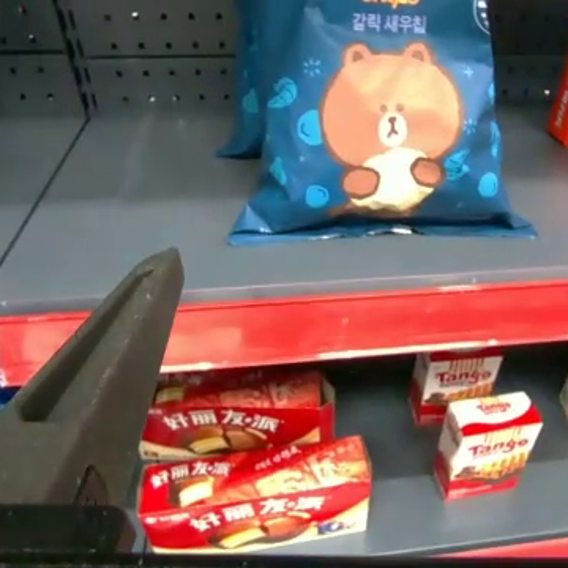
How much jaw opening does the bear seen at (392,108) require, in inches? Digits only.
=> 3.2
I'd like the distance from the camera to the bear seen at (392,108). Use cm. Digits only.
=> 29.8
